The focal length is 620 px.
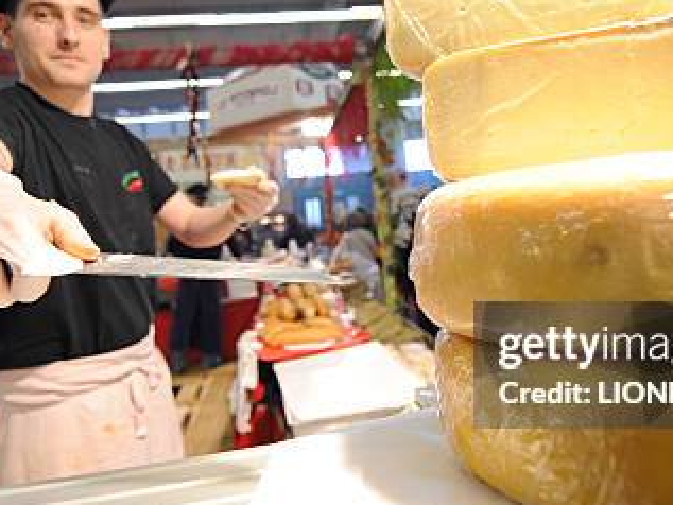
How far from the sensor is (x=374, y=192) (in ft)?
15.0

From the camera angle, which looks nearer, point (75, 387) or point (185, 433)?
point (75, 387)

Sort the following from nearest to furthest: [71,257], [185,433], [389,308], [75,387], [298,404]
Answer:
[71,257], [75,387], [298,404], [389,308], [185,433]

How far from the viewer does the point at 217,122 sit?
667cm

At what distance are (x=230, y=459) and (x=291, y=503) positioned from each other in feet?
0.92

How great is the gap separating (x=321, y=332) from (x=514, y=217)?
2712 millimetres

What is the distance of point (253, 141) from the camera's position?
7310mm

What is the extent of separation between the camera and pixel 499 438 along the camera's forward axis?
664 millimetres

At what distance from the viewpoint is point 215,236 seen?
2032 mm

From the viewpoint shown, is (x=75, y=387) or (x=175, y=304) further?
(x=175, y=304)

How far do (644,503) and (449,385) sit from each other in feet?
0.84

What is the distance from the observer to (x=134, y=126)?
58.1 feet

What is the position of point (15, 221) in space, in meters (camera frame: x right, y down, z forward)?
(-0.40, -0.04, 0.78)

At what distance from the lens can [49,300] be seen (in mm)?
1605

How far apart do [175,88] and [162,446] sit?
14.5 metres

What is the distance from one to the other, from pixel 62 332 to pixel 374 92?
9.14 ft

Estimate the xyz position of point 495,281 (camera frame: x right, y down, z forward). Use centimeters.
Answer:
(16, 3, 63)

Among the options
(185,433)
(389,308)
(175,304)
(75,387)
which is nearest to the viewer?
(75,387)

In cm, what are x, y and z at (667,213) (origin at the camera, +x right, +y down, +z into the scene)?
(28, -3, 51)

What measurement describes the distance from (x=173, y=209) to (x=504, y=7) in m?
1.63

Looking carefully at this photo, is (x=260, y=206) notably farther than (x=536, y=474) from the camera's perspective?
Yes

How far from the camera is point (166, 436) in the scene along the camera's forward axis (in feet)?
6.26

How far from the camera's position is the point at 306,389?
2289 millimetres
